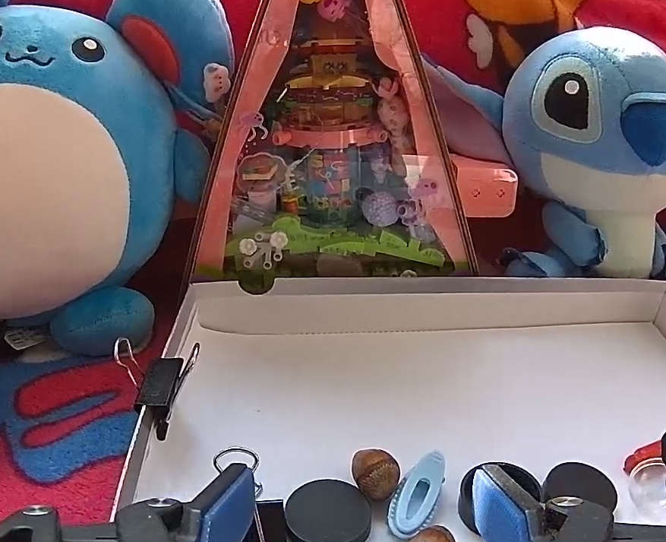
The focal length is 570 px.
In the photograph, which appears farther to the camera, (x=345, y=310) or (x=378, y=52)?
(x=345, y=310)

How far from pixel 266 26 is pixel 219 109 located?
0.06 metres

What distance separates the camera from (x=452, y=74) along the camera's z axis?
0.35 m

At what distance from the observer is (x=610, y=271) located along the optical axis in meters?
0.33

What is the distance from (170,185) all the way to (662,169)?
28.7 cm

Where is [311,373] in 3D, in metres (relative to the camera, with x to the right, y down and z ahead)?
(-0.011, 0.052, 0.287)

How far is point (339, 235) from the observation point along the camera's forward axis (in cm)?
32.6

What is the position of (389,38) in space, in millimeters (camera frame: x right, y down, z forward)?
(27, -117, 266)

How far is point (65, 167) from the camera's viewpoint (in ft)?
0.83

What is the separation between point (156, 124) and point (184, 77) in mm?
32

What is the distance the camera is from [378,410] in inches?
10.31

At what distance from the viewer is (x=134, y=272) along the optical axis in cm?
31.6

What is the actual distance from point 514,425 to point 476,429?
0.02 metres

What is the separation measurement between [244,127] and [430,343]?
15.6 cm

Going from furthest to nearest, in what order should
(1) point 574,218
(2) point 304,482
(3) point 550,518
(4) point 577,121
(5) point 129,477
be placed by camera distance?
(1) point 574,218
(4) point 577,121
(2) point 304,482
(5) point 129,477
(3) point 550,518

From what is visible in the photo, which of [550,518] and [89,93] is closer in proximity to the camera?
[550,518]

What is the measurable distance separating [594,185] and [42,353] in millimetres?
341

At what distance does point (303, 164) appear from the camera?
0.32 metres

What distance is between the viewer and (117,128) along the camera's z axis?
0.884 feet

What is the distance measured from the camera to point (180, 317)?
0.918 feet

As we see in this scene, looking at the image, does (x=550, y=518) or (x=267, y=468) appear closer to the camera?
(x=550, y=518)

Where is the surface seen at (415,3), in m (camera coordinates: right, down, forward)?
(0.055, -0.191, 0.369)

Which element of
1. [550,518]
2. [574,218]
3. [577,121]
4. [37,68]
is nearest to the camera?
[550,518]
